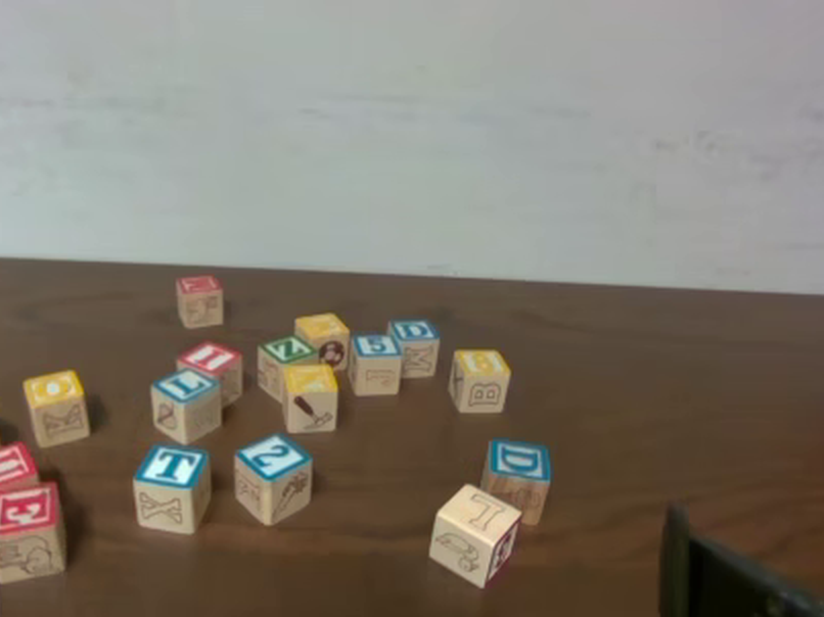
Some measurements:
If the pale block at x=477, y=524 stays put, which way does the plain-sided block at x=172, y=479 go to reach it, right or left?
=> Right.
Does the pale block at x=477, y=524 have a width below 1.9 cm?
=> No.
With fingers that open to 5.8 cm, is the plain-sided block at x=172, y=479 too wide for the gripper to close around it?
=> No.
